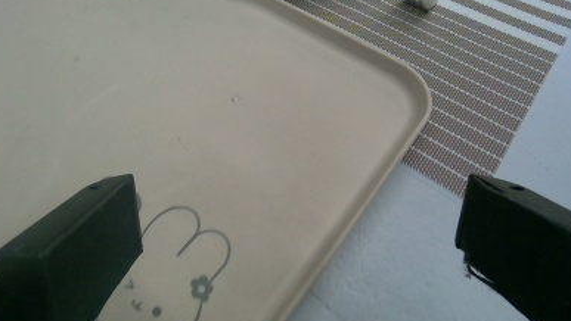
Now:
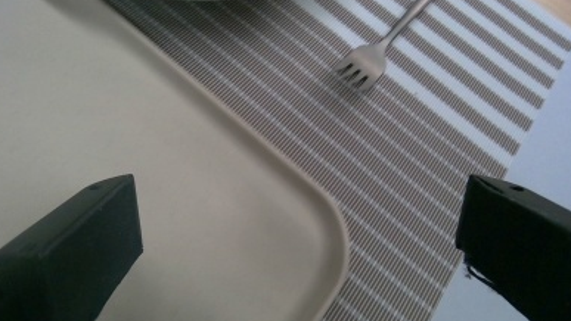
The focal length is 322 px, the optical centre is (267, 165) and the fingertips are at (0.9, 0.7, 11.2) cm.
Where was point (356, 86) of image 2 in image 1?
[415, 13]
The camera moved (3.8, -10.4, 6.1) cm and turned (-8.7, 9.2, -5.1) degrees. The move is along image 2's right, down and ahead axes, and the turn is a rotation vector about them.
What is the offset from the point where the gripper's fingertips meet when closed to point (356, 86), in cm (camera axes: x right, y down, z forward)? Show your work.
Same point in image 1: (415, 13)
Lens distortion: small
Corrected for the turn = (415, 13) rotated by (8.7, -9.2, 5.1) degrees = (381, -27)
Shift in y = -27 − 86 = -113 px
Pixels from centre = -27 − 165 = -192 px
Depth = (focal length × move down − pixels from centre × move ahead) / shift = (322 × (-10.4) − (-192) × 6.1) / (-113) = (-3348.8 − (-1171.2)) / (-113) = -2177.6 / (-113) = 19.3 cm
Right of the camera = (x − centre x) × depth / focal length = (356 − 267) × 19.3 / 322 = 5.3 cm
Down from the camera = (y − centre y) × depth / focal length = (86 − 165) × 19.3 / 322 = -4.7 cm
Offset = (right, down, depth) − fingertips = (5.3, -4.7, 19.3) − (0.9, 0.7, 11.2) = (4.4, -5.4, 8.1) cm
Between the fingers? no
